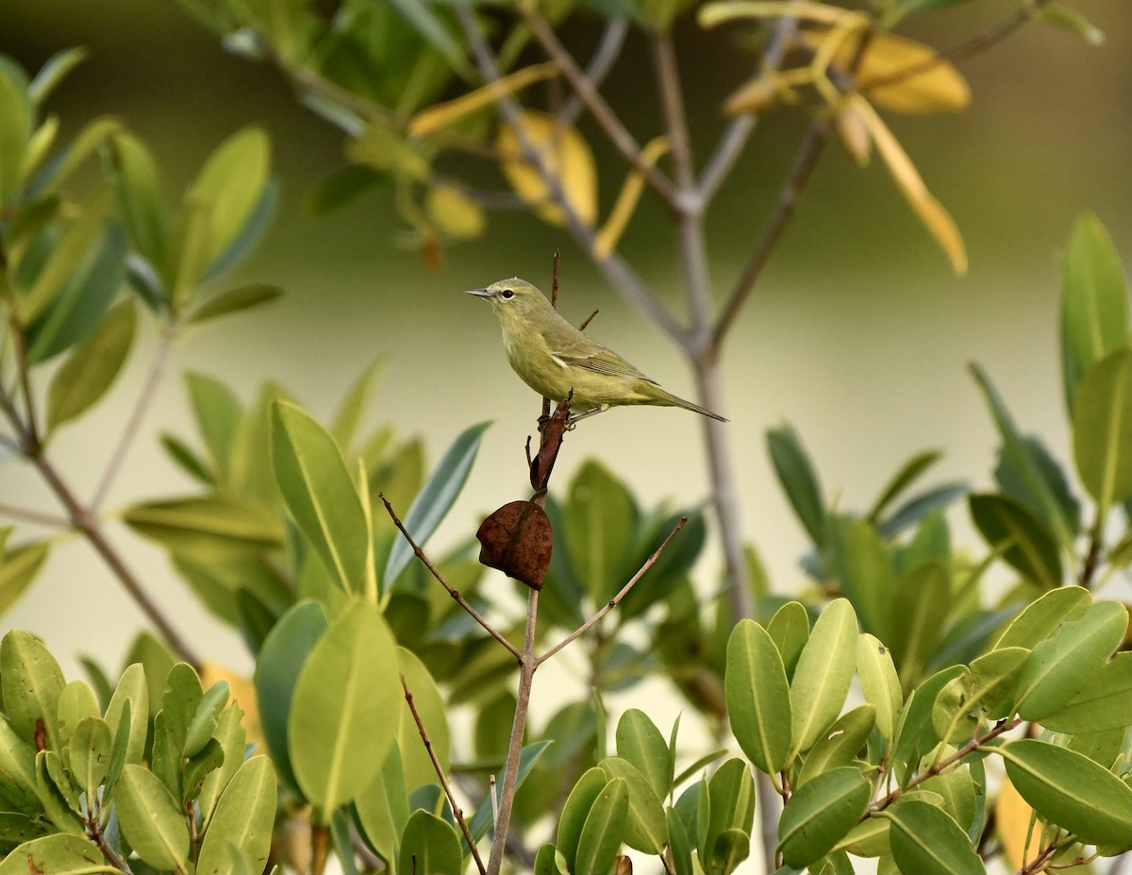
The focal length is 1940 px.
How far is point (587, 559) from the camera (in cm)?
101.3
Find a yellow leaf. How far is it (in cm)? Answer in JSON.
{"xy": [912, 185], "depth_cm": 95.3}
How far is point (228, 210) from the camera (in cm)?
104.1
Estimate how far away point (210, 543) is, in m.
0.995
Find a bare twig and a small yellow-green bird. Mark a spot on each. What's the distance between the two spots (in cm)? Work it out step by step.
Bare twig: pixel (598, 107), depth ≈ 106.5 cm
Small yellow-green bird: pixel (570, 356), depth ≈ 71.9 cm
Difference in the image plane ≈ 15.2 cm
Depth difference = 106.5 - 71.9 = 34.6 cm
Straight-line distance = √(difference in the image plane² + depth difference²) = √(15.2² + 34.6²) = 37.8 cm
